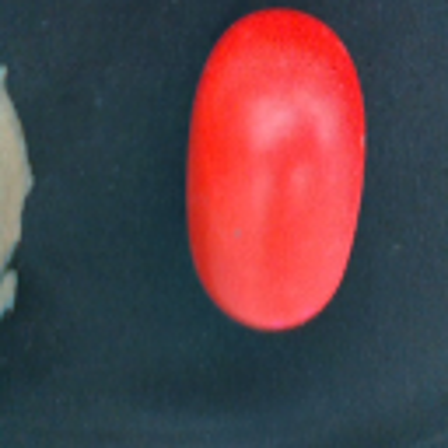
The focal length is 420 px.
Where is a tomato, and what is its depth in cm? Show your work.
Pixel: (274, 166)
Endpoints: (187, 164), (361, 174)
Apparent span = √((361 - 187)² + (174 - 164)²) = 174 px
True span ≈ 4.6 cm
Distance = focal length · true span / apparent span = 420 · 4.6 / 174 = 11.1 cm
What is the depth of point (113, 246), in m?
0.150
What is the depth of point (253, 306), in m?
0.116
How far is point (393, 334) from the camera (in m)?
0.172
